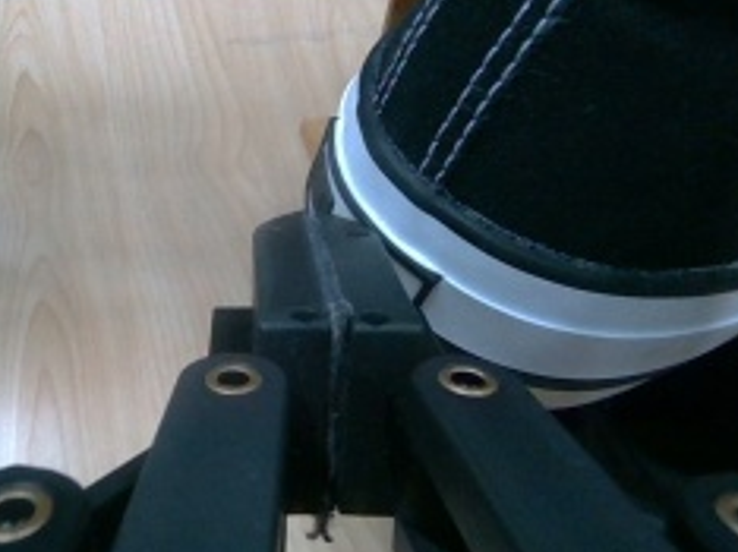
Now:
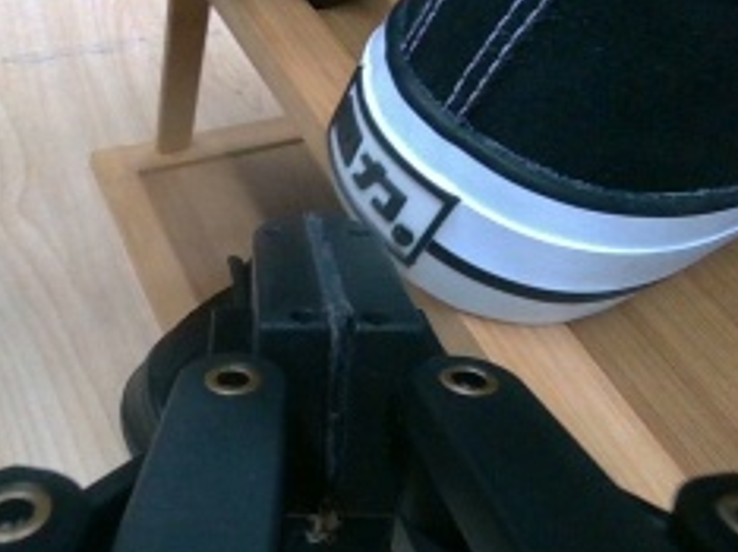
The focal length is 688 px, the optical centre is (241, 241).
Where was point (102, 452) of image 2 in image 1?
hidden
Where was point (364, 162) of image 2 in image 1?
moved
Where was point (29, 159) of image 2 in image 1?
[247, 123]
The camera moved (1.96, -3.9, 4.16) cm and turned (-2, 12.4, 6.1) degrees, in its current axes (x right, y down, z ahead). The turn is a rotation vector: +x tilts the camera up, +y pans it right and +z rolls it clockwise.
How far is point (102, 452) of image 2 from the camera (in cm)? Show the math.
In image 1: hidden, so can't triangulate
Estimated depth ≈ 29.0 cm
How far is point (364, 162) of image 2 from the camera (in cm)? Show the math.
In image 1: it moved, so can't triangulate
Estimated depth ≈ 11.9 cm
